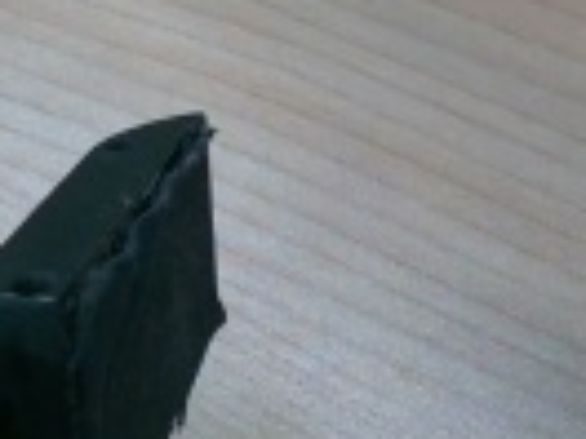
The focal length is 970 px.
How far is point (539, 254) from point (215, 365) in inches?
1.96

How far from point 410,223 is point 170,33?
55 millimetres

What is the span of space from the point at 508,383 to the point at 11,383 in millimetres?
82

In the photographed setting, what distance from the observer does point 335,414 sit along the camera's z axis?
137mm

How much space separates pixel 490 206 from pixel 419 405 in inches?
1.29

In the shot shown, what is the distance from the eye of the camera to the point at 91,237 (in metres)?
0.076

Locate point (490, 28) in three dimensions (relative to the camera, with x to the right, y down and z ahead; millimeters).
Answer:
(34, -33, 162)

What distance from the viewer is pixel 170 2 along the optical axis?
17.1 centimetres

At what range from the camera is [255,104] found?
0.524 ft

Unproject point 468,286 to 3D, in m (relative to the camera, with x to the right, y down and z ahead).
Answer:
(0.026, 0.010, 0.143)

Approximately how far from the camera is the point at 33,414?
2.82 inches

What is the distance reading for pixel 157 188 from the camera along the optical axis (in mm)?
86

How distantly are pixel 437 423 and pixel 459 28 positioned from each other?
0.222 feet

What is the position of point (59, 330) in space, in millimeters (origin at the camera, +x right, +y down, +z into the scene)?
(-15, 7, 69)

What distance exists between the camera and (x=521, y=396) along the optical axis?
13.5cm

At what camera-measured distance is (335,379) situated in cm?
13.9

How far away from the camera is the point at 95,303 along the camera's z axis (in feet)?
0.233
